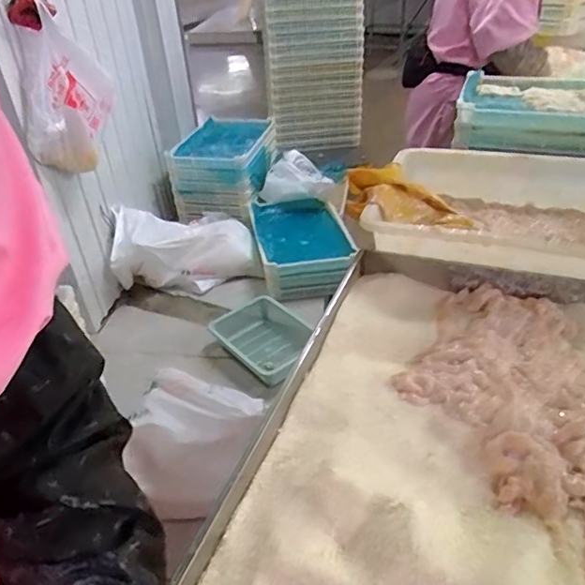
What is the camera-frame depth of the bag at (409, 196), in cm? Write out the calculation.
Opposite edges: (344, 211), (474, 223)
True size parallel to the image plane: about 24.4 cm
Size in the image = sqrt((474 - 344)^2 + (223 - 211)^2) = 131 px
Focal length: about 530 px
Distance = focal length * true size / size in the image = 530 * 24.4 / 131 = 98.7 cm
